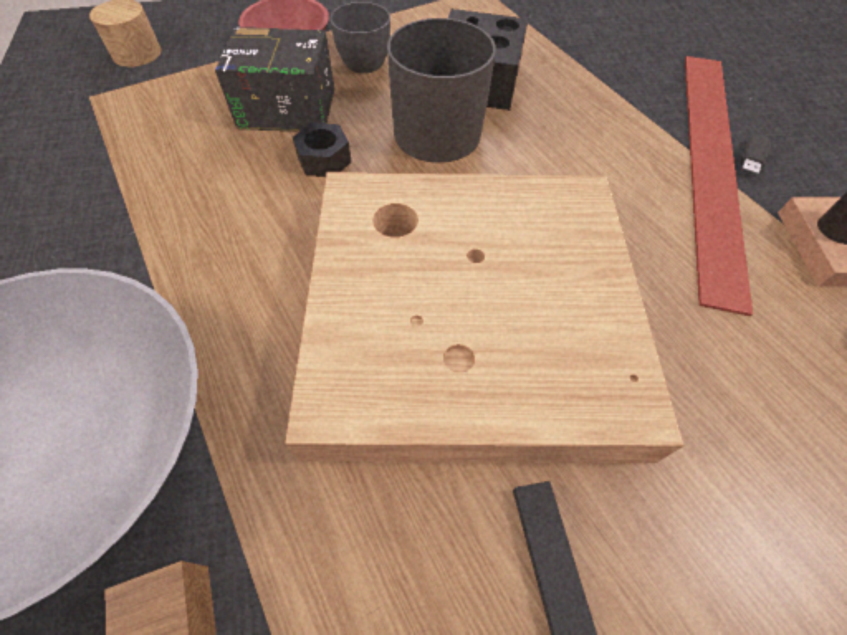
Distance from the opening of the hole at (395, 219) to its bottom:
2.9 cm
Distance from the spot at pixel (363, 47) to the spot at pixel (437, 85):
13.6 cm
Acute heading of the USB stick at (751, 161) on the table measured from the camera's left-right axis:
60°
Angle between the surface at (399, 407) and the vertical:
90°
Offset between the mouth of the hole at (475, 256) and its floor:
0.8 cm
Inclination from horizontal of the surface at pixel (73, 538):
35°
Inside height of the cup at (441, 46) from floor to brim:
7.1 cm
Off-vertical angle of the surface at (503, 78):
0°
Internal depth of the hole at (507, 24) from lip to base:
0.6 cm
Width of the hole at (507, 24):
2.1 cm
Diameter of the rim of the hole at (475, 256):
1.1 cm
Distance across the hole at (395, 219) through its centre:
3.0 cm
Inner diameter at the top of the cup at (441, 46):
7.4 cm
